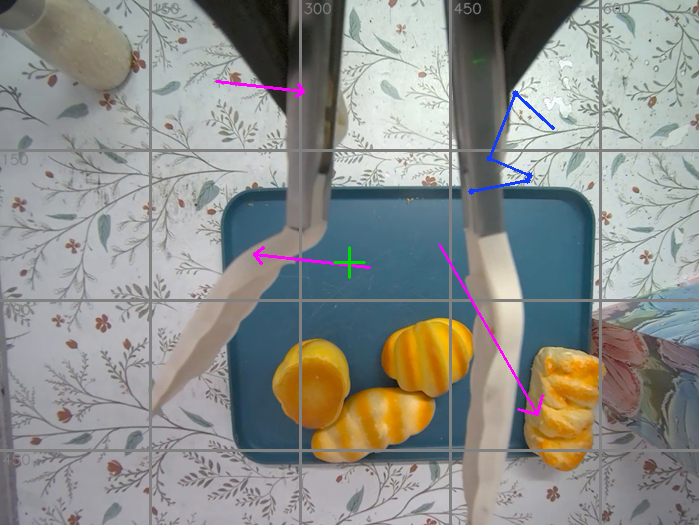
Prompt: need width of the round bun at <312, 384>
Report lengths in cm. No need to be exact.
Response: 7 cm

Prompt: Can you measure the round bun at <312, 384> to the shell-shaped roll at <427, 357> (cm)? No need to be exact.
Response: 11 cm

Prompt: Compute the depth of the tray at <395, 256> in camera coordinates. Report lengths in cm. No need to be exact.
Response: 32 cm

